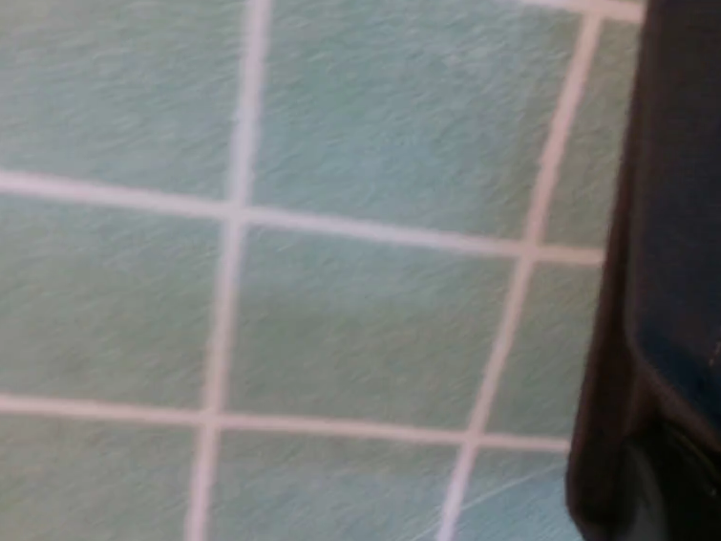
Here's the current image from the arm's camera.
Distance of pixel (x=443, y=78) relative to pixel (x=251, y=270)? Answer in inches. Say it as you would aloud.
Two inches
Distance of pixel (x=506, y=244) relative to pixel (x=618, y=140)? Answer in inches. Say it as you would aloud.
One inch
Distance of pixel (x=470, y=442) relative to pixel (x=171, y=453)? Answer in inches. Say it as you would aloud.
Two inches
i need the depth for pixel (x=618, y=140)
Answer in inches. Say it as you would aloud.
Six inches
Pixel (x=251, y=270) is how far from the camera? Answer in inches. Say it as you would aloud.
Six inches
